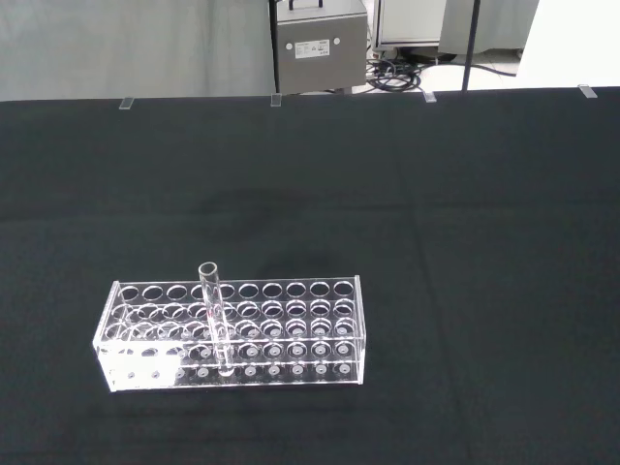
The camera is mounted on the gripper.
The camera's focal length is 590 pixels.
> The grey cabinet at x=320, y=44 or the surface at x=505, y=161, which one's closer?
The surface at x=505, y=161.
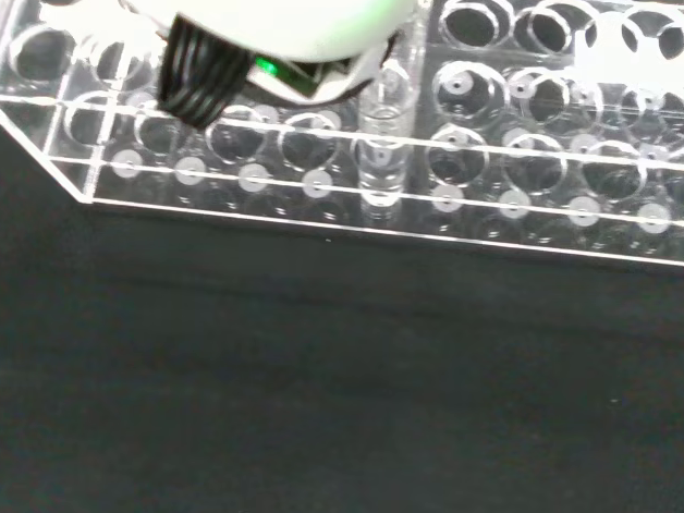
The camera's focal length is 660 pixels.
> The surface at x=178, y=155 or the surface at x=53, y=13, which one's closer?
The surface at x=53, y=13.
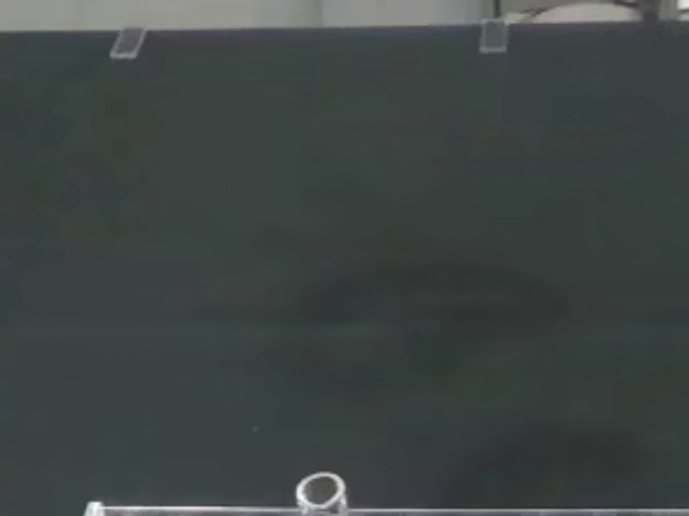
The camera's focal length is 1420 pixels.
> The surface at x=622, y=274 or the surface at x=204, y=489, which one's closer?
The surface at x=204, y=489.
